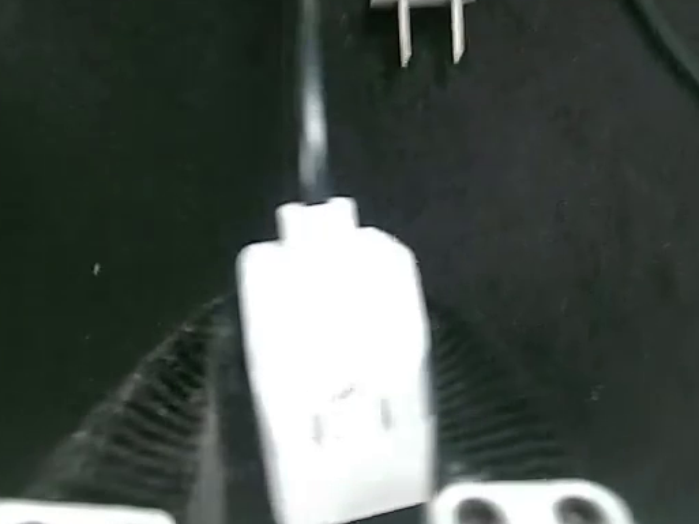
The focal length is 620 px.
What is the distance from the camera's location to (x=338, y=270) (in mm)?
115

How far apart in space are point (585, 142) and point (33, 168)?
0.135m

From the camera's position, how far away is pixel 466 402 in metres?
0.100

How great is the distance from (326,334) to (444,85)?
7.6cm

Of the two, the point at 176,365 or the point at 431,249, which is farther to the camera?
the point at 431,249

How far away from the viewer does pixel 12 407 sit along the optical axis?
150mm

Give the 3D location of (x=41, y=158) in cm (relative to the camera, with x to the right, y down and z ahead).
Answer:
(-7.1, -2.4, 14.1)

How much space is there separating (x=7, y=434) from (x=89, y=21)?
0.100 meters

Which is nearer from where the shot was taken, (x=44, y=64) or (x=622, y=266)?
(x=44, y=64)

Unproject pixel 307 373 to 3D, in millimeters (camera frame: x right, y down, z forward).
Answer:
(-7, 19, 108)

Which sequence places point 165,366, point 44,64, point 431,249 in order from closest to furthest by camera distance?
point 165,366 → point 44,64 → point 431,249

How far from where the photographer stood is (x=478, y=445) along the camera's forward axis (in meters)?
0.091

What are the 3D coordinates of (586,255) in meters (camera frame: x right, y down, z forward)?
(0.063, -0.002, 0.166)

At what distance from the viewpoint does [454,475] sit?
86 mm

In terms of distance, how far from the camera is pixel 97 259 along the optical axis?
14.7 cm

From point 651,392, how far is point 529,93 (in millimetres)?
90

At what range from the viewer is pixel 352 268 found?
0.116 metres

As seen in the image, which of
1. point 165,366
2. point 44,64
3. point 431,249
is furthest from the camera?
point 431,249

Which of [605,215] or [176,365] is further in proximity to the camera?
[605,215]

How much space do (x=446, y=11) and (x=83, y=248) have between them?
10.4cm

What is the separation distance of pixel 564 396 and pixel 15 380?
141mm

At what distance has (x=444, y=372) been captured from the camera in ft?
0.350

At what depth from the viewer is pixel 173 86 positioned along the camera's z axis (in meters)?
0.143
